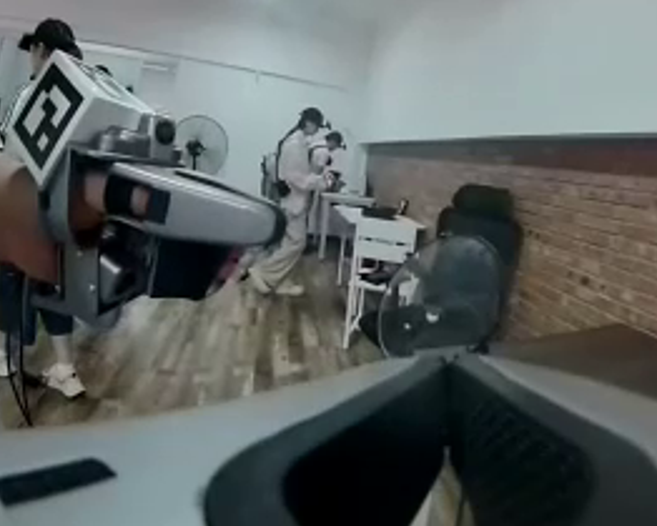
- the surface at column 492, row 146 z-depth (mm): 1984
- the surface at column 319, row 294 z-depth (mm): 3494
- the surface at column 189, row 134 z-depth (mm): 4775
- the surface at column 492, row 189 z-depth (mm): 1822
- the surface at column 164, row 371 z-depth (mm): 2072
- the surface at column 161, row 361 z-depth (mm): 2164
